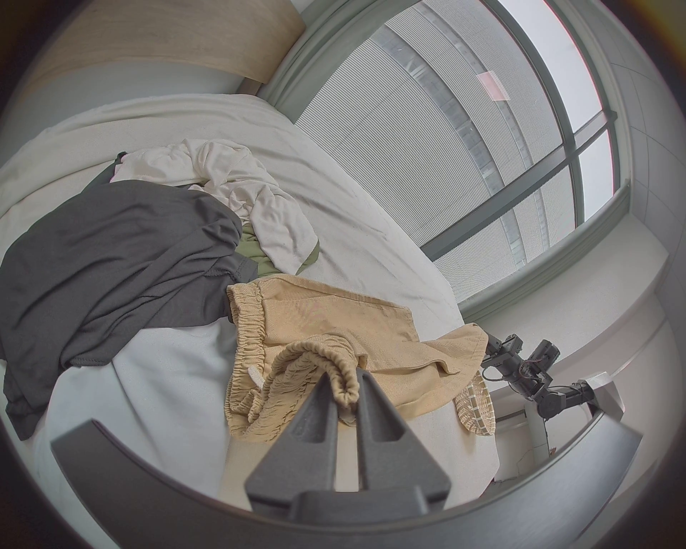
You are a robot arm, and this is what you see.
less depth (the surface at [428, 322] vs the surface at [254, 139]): The surface at [254, 139].
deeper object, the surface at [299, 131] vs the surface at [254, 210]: The surface at [299, 131].
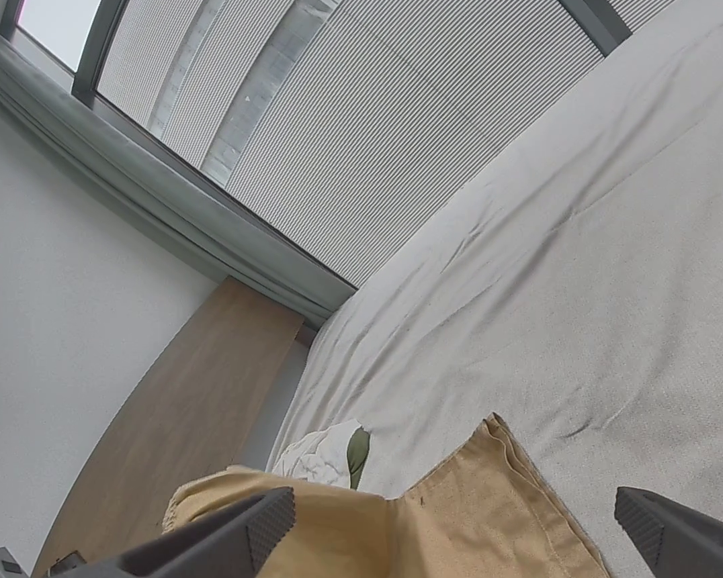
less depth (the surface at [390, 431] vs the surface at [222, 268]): The surface at [390, 431].
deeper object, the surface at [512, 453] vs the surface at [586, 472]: The surface at [512, 453].
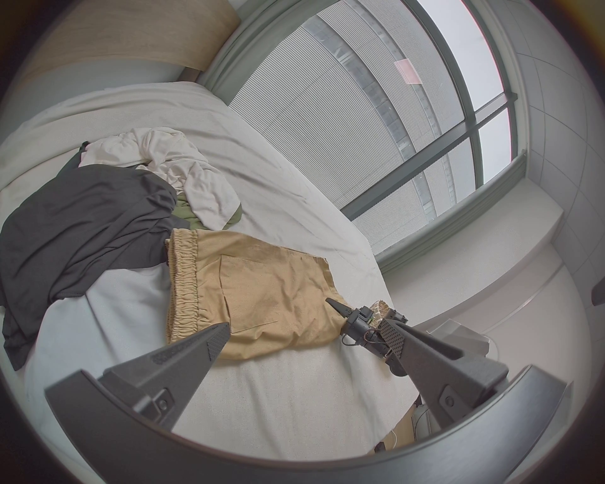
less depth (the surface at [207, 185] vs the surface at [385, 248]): The surface at [207, 185].
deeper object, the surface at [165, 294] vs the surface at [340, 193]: The surface at [340, 193].
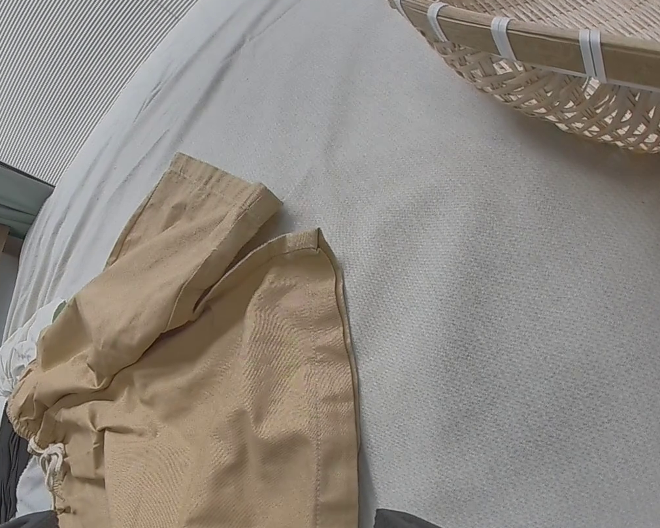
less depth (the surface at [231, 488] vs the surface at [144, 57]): The surface at [231, 488].
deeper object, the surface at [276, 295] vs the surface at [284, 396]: The surface at [276, 295].
